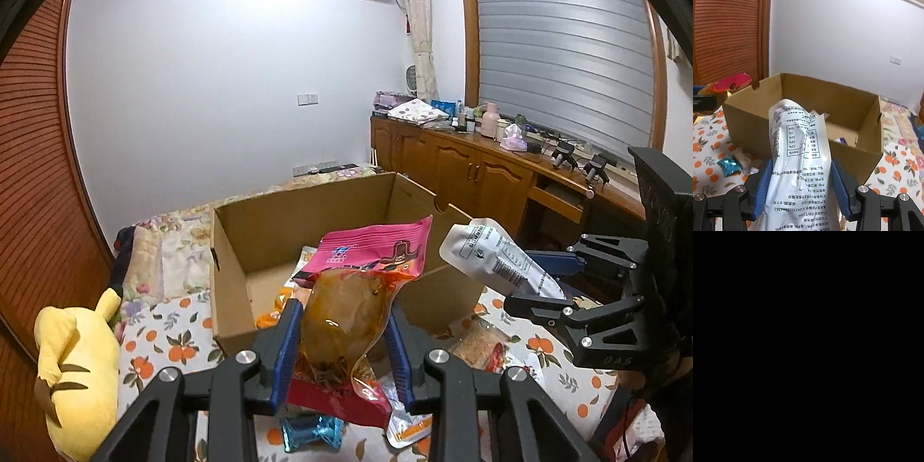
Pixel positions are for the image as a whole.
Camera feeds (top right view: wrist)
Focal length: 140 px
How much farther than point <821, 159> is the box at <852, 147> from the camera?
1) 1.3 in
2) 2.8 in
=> 2
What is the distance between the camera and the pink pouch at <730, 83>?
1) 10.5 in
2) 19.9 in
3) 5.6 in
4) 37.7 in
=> 3
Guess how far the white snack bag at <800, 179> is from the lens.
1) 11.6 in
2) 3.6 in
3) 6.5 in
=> 2
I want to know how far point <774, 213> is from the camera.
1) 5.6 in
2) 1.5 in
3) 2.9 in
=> 3
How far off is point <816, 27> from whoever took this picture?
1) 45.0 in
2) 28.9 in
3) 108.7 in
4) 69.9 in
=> 4
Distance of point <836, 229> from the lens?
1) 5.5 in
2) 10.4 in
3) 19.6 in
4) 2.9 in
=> 4
